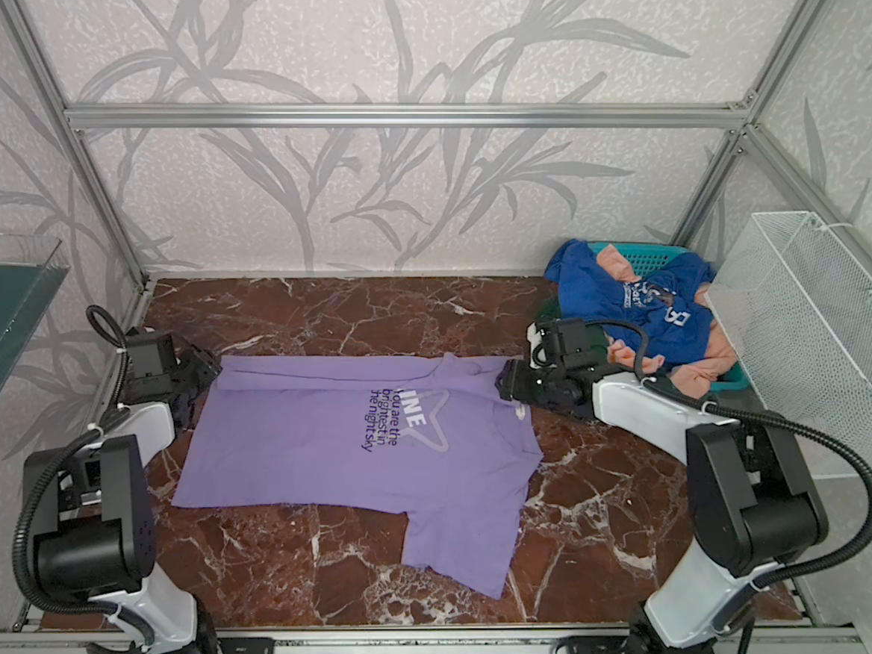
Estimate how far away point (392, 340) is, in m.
1.144
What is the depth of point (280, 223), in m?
1.183
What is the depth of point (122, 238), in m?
1.161
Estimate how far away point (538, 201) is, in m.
1.148
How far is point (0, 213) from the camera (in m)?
0.842
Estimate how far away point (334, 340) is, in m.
1.130
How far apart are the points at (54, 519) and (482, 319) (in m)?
0.875
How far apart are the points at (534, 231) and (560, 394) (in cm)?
55.9
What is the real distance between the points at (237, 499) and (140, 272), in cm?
61.9
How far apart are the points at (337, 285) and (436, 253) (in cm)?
23.6
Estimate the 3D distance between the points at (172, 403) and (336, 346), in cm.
45.5
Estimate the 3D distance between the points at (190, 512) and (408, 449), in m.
0.379
